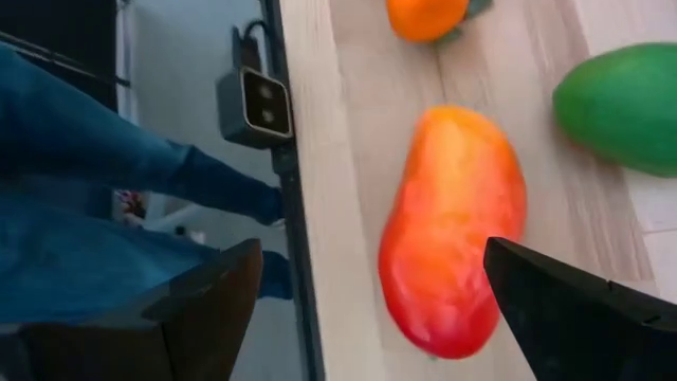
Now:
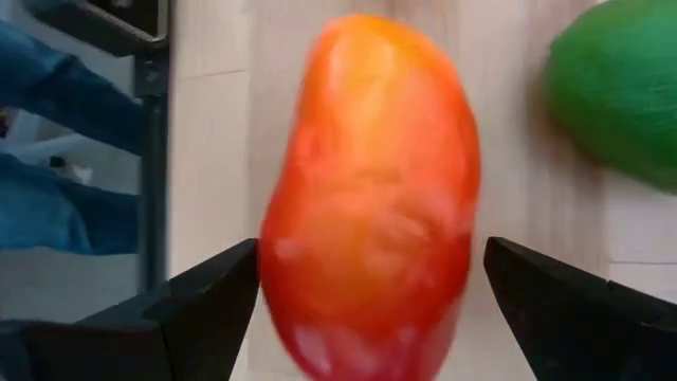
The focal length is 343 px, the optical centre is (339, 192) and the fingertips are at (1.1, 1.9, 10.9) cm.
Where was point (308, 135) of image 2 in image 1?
[411, 194]
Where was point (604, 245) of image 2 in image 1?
[635, 221]
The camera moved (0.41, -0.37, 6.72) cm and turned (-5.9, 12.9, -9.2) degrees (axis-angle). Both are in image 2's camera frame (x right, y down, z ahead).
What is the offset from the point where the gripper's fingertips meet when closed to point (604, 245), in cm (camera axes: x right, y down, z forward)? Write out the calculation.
Same point in image 1: (635, 221)
Lens distortion: small
Without the rotation = (635, 221) rotated by (5.9, -12.9, 9.2) degrees = (515, 218)
Parallax in x = 515 − 604 = -89 px
Pixels from centre = 515 − 339 = 176 px
Depth = (focal length × move right − pixels from centre × move ahead) ÷ parallax = (343 × 0.41 − 176 × 6.72) ÷ (-89) = (140.63 − 1182.72) ÷ (-89) = -1042.09 ÷ (-89) = 11.7 cm
Right of the camera ≈ 9.2 cm
Down from the camera ≈ 1.8 cm
From the fingertips = (right, down, depth) − fingertips = (9.2, 1.8, 11.7) − (1.1, 1.9, 10.9) = (8.1, -0.1, 0.8) cm
Between the fingers? no
